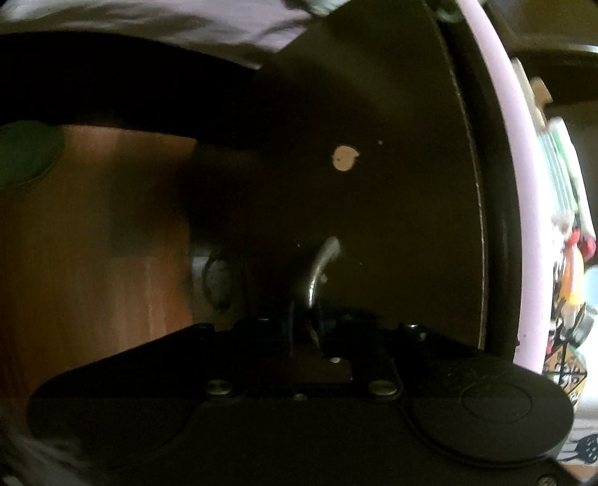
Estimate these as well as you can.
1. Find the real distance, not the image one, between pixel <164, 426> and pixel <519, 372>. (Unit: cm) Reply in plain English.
The distance separating pixel <164, 426> and pixel <519, 372> is roughly 8.5 cm.
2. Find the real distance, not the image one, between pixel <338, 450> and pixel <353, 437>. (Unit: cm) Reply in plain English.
The distance separating pixel <338, 450> and pixel <353, 437> is roughly 0.4 cm.
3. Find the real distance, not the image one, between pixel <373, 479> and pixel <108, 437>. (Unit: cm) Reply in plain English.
The distance separating pixel <373, 479> and pixel <108, 437> is roughly 4.8 cm.
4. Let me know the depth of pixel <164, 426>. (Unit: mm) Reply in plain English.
In camera coordinates, pixel <164, 426> has a depth of 40 mm.
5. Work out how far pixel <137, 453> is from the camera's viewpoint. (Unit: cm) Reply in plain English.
Pixel <137, 453> is at a depth of 3.2 cm.
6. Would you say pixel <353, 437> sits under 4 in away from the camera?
yes
